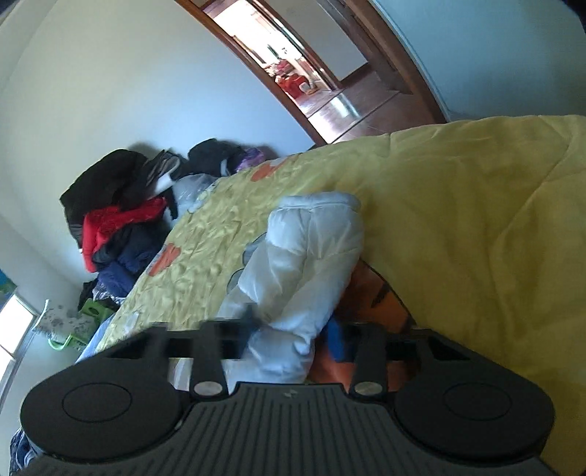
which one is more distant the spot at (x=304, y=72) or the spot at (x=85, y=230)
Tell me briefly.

Farther: the spot at (x=304, y=72)

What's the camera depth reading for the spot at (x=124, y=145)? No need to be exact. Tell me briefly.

Roughly 1.6 m.

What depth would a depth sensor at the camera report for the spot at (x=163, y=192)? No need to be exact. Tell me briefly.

1.5 m from the camera.

